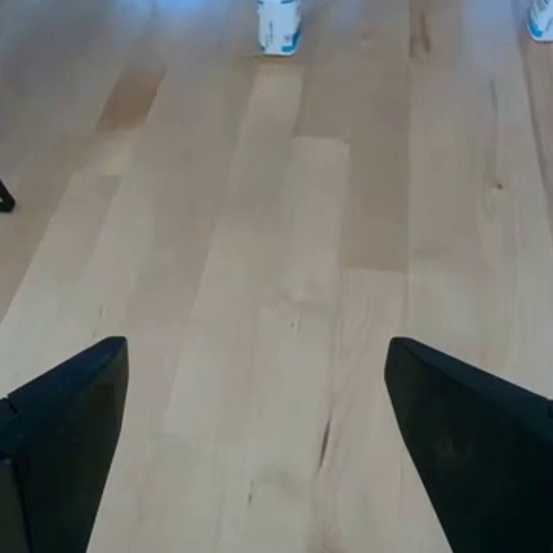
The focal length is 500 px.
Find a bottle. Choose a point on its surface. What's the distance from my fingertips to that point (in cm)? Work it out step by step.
Where the fingertips would meet: pixel (256, 367), depth ≈ 11.0 cm
Bottle: pixel (283, 36), depth ≈ 47.6 cm
Forward = object depth − fingertip depth = 47.6 − 11.0 = 36.6 cm
Right of the fingertips ≈ 6.0 cm
Down from the fingertips ≈ -25.4 cm
Total distance = √(forward² + right² + down²) = √(36.6² + 6.0² + (-25.4)²) = 45.0 cm
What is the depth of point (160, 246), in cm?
38.5
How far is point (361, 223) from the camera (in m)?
0.369
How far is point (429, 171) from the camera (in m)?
0.387
